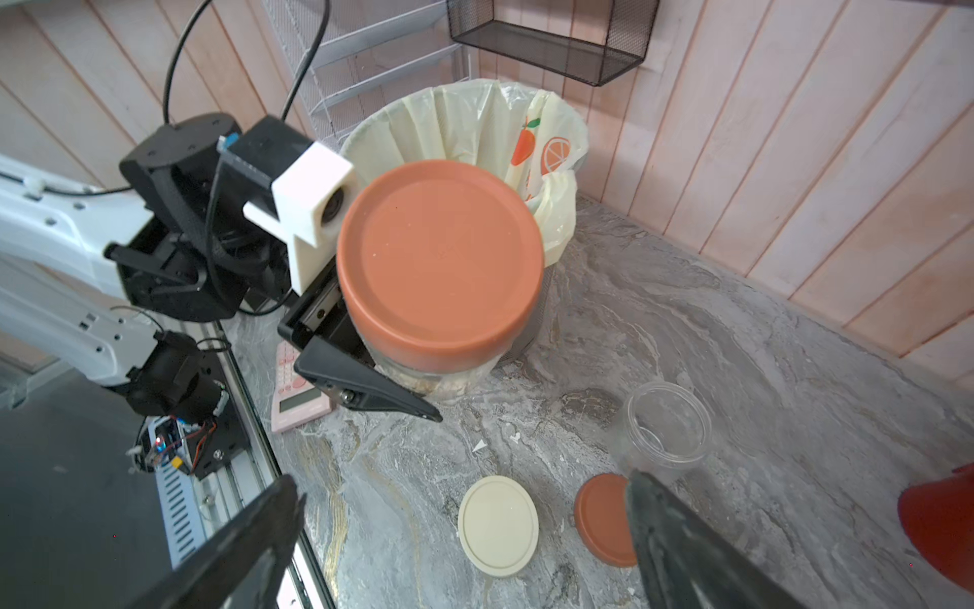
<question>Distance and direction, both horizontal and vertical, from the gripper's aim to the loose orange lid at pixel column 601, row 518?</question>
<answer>14.5 cm to the right, then 27.9 cm down</answer>
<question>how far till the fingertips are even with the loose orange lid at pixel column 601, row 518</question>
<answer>17.3 cm</answer>
